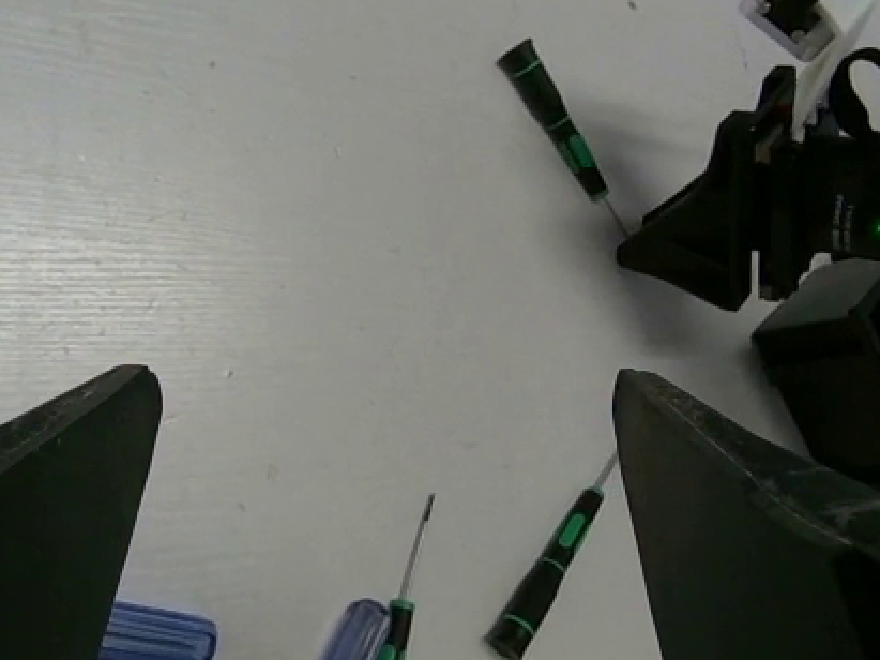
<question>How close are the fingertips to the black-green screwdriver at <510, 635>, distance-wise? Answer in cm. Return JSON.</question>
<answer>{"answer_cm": 28.3}</answer>
